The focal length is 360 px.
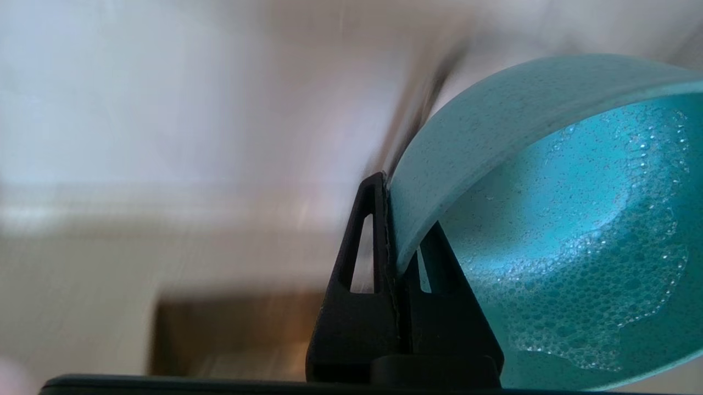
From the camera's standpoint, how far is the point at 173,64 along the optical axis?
13.05 inches

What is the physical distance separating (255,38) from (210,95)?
0.075m

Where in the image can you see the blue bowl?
[576,219]

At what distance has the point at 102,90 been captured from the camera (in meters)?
0.331

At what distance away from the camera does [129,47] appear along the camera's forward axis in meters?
0.313

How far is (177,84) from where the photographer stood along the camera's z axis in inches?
13.59

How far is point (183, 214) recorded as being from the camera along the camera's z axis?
1.429 ft

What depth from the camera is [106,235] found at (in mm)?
400

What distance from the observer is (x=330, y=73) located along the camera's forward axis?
1.252 ft

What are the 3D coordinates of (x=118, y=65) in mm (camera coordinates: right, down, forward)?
(-212, -124, 320)

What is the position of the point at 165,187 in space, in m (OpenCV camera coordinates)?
(-0.226, -0.016, 0.427)

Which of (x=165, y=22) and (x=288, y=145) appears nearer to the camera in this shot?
(x=165, y=22)

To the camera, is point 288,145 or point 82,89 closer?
point 82,89

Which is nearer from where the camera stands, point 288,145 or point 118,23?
point 118,23

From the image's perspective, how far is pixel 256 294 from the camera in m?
0.435

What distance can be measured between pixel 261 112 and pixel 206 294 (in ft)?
0.694

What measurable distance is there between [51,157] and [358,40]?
0.349 m

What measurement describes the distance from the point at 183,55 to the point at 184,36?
1.7 cm
